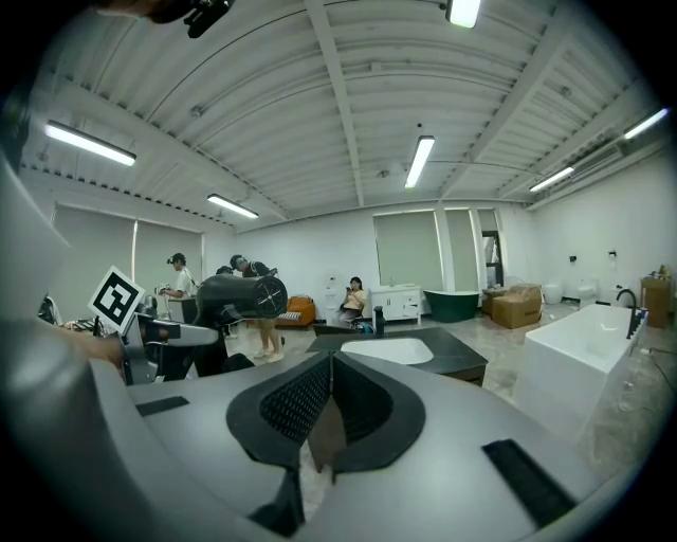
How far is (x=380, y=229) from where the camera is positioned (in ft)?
11.69

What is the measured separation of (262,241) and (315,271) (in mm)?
1659

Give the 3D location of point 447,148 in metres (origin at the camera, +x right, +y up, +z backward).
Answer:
(1.614, 1.796, -1.713)

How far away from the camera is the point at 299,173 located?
2.30m

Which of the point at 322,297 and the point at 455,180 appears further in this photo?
the point at 322,297

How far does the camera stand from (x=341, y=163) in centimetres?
215.5

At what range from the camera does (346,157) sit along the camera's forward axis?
201.0cm

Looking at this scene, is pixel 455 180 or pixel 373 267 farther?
pixel 373 267

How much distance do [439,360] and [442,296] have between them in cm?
269.4

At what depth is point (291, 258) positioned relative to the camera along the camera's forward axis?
12.536 ft

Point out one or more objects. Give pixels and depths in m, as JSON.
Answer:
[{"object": "sink counter", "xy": [451, 357], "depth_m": 0.543}]

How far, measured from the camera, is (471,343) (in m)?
1.80

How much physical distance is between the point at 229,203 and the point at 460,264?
488.0 centimetres

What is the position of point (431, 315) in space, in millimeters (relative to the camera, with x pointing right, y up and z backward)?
(2120, -990, -3255)

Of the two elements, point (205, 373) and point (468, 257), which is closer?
point (205, 373)

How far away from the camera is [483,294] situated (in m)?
2.68

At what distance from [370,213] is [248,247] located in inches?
130.29

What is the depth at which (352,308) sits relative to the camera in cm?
277.0
